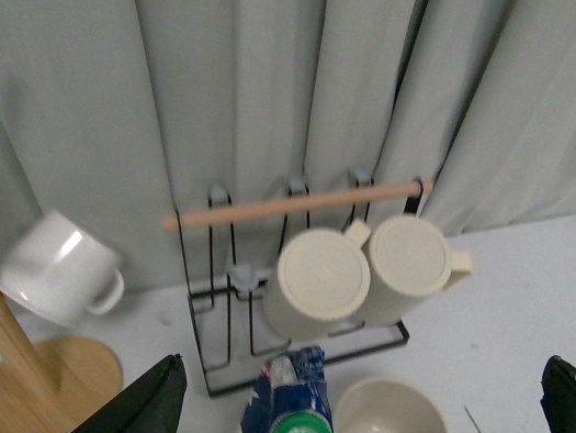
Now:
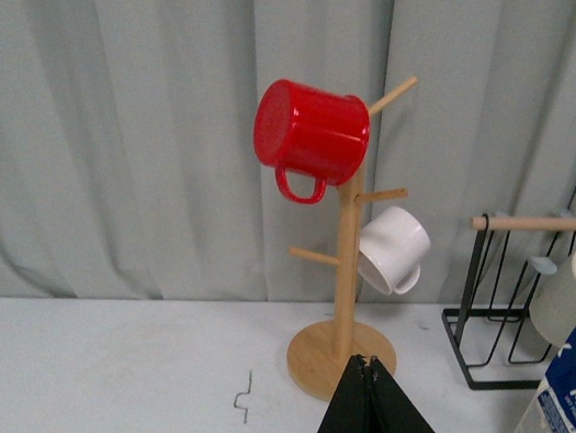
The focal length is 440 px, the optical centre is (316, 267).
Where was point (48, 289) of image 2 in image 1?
out of view
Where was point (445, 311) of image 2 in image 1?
[191, 295]
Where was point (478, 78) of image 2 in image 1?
[117, 23]
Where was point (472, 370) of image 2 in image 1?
[211, 375]
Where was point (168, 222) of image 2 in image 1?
out of view
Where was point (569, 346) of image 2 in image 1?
[257, 395]
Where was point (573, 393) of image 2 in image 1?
out of view
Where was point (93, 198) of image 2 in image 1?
out of view
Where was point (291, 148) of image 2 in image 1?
out of view
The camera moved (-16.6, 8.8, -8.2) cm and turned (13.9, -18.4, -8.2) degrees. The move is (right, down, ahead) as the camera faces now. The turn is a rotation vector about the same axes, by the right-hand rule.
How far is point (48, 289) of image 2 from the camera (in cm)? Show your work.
Match in image 1: out of view, so can't triangulate
Depth by eye ≈ 59.9 cm
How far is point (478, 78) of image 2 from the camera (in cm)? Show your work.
Match in image 1: (117, 23)
Lens distortion: small
With the camera's turn undone = (117, 23) rotated by (-13.9, 18.4, 8.2) degrees = (304, 148)
Disparity in x = 304 − 478 = -174 px
Pixels from centre = 304 − 316 = -12 px
Depth = (focal length × move right − pixels from centre × move ahead) / disparity = (440 × (-16.6) − (-12) × (-8.2)) / (-174) = (-7304 − 98.4) / (-174) = -7402.4 / (-174) = 42.5 cm
